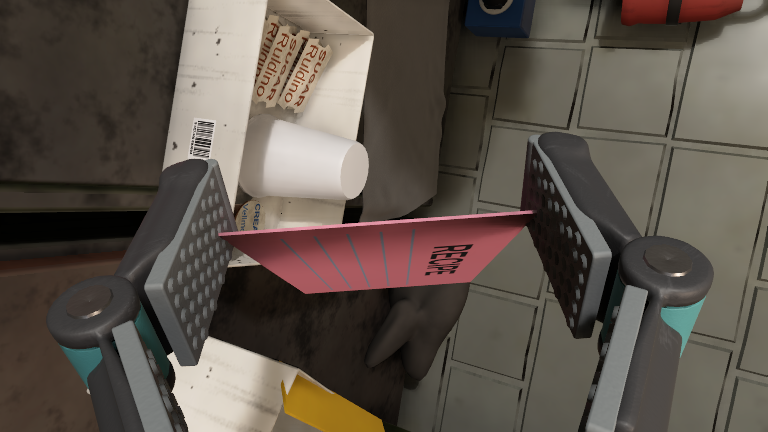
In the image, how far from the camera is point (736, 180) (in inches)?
28.17

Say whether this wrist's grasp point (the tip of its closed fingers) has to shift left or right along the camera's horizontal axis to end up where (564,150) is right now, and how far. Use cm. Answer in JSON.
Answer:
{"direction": "right", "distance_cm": 4.3}

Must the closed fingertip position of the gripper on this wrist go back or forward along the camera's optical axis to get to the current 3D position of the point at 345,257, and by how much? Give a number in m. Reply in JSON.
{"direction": "forward", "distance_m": 0.035}

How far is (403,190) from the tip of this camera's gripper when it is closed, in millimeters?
627

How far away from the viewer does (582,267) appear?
0.10 metres

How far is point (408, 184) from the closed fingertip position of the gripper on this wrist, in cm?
63.9

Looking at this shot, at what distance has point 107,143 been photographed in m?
0.35

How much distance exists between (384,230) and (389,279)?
3.61 inches

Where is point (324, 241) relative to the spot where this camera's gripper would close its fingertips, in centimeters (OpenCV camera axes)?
(-1.4, 1.0, 1.0)

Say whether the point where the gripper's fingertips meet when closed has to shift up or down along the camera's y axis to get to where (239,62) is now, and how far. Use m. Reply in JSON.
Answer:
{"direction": "up", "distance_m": 0.097}

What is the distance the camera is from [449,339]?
0.90m

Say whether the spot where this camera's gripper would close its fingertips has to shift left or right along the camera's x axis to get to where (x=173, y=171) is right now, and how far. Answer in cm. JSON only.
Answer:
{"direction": "left", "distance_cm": 4.7}

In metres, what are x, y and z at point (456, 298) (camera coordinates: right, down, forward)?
(0.094, 0.107, 0.723)

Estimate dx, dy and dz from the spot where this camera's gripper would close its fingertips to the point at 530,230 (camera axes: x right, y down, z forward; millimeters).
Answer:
(39, 7, 4)

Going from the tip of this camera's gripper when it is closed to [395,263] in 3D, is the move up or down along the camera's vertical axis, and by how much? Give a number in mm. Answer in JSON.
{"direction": "down", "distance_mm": 19}

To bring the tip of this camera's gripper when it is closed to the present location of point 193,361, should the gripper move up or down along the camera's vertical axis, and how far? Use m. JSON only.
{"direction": "down", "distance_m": 0.033}

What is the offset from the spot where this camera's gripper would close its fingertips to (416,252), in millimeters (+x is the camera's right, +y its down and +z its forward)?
(12, 14, 35)

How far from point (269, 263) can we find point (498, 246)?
0.233ft

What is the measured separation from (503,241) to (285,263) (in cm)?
6.7

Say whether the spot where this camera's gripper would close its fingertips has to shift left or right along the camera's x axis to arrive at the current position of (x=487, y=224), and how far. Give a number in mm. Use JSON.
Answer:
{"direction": "right", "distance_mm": 28}
